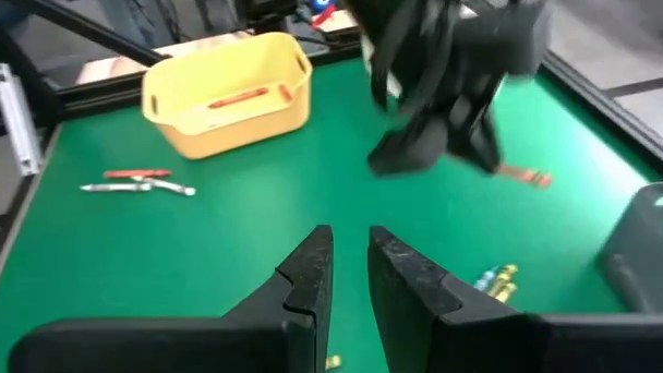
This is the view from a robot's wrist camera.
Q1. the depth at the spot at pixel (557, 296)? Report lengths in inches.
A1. About 12 in.

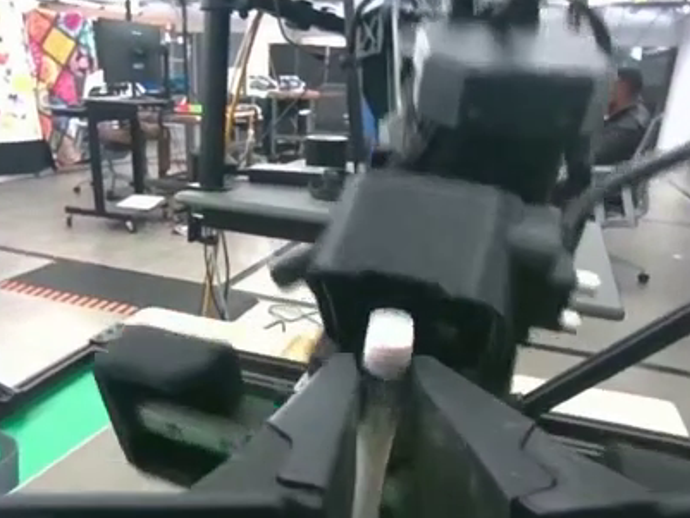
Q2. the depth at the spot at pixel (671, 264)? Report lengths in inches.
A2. About 144 in.

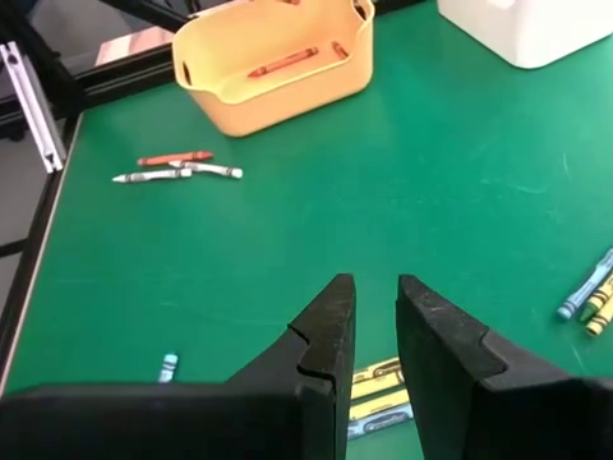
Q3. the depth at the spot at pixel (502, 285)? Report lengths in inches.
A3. About 11 in.

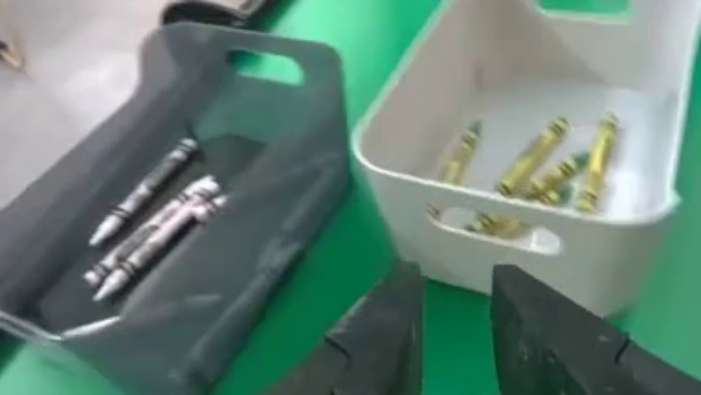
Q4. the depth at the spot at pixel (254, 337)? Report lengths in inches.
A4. About 12 in.

